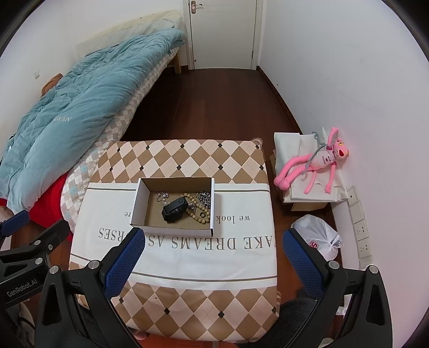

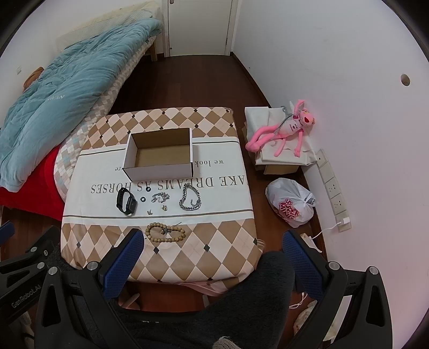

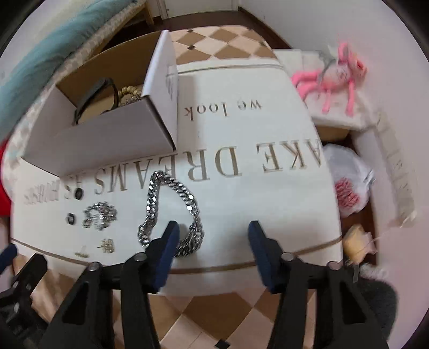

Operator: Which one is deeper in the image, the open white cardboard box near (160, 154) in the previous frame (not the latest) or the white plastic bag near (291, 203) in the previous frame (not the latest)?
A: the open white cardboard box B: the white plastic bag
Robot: B
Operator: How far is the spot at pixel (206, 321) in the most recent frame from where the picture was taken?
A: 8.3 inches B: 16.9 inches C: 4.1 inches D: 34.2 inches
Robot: C
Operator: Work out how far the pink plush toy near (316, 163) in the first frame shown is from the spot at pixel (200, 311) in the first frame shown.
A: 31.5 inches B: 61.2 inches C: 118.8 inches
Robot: A
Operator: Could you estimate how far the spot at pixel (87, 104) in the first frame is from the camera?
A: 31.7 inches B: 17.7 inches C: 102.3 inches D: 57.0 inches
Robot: B
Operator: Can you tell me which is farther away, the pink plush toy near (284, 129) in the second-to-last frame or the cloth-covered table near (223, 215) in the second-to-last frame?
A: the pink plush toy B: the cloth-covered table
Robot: A
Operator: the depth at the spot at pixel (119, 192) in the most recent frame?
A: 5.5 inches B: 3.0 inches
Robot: A
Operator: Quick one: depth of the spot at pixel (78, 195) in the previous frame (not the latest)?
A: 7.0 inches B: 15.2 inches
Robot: B
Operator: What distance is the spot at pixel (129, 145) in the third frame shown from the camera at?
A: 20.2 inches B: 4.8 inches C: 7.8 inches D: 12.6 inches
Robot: B
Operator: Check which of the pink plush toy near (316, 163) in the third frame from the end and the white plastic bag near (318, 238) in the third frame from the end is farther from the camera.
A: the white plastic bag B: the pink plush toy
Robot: B
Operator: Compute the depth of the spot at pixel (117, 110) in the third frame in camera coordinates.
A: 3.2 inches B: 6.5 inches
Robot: A
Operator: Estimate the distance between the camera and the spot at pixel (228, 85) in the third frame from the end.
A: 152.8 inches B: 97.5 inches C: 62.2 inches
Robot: C
